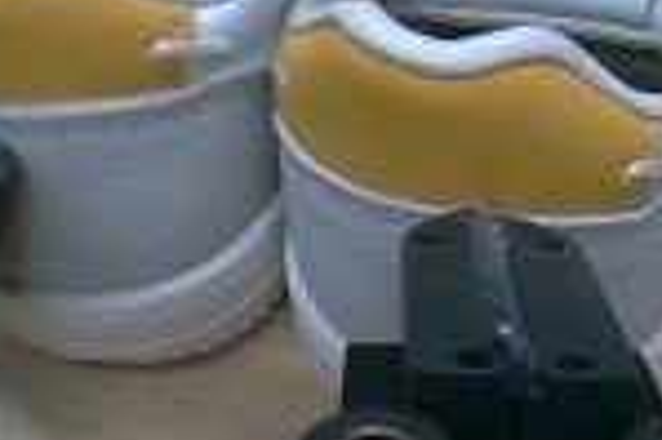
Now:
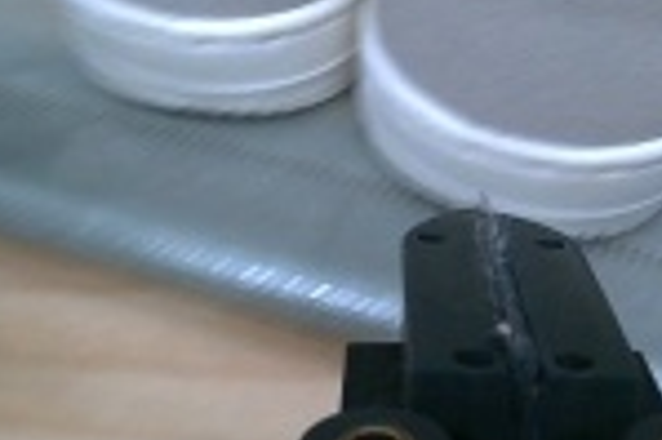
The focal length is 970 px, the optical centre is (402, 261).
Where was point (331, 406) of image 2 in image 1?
hidden
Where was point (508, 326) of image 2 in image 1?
on the gripper
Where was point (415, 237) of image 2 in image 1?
on the gripper
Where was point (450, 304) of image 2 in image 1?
on the gripper
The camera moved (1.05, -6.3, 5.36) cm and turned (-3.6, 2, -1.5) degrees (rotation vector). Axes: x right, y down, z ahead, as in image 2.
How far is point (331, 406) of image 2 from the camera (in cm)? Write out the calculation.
In image 1: hidden, so can't triangulate
Depth ≈ 13.9 cm
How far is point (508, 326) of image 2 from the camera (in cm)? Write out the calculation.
In image 1: it moves with the camera, so can't triangulate
Depth ≈ 8.5 cm
